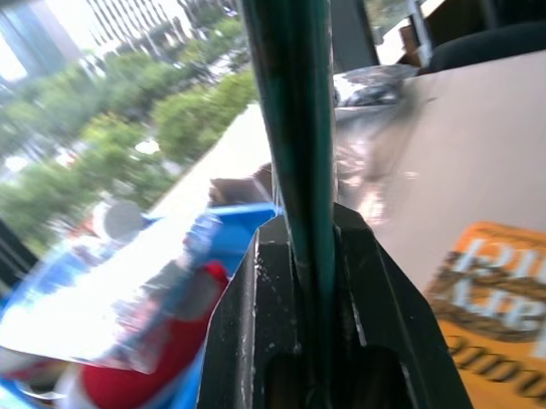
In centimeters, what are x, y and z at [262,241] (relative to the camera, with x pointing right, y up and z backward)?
(-0.2, -0.7, -7.3)

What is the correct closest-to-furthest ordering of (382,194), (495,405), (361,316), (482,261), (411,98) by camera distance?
(361,316)
(495,405)
(482,261)
(382,194)
(411,98)

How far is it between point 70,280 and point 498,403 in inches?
15.13

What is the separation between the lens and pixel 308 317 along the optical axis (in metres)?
0.066

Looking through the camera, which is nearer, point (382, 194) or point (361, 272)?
point (361, 272)

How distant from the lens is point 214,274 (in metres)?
0.334

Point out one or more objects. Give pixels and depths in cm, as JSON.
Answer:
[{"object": "blue bin", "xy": [97, 363], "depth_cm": 29.4}]

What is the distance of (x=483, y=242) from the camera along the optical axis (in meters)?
0.297

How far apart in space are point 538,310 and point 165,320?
0.250 meters

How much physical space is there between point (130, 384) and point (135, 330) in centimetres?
4.0

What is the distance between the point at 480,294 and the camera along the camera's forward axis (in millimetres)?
264

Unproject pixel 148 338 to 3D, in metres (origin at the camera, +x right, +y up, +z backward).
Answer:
(-0.091, -0.098, -0.286)

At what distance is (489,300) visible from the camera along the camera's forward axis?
25.8 cm

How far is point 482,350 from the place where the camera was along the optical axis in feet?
0.763

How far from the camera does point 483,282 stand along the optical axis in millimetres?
270

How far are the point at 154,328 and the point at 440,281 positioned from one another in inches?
8.30

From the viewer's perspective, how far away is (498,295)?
0.258 metres

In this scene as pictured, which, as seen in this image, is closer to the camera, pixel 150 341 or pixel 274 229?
pixel 274 229
